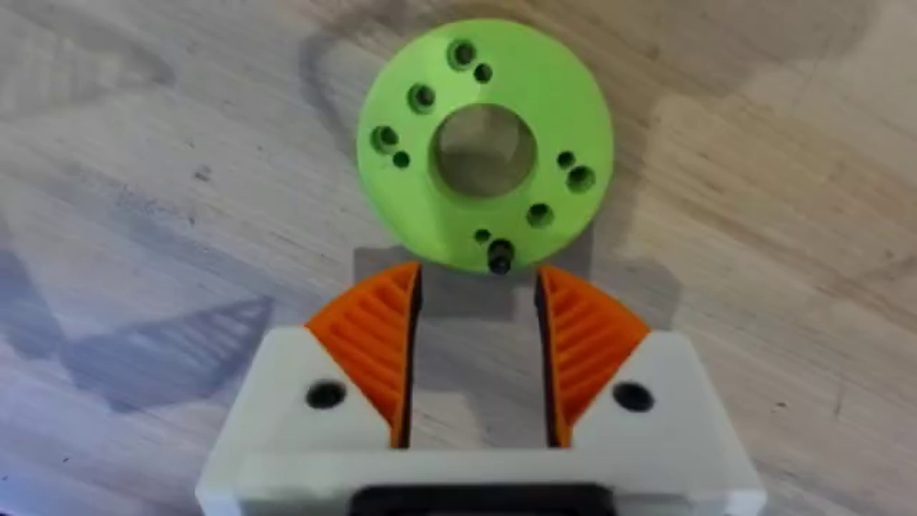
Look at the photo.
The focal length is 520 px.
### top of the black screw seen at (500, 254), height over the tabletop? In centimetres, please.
about 1.7 centimetres

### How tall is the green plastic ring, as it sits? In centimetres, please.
about 1.9 centimetres

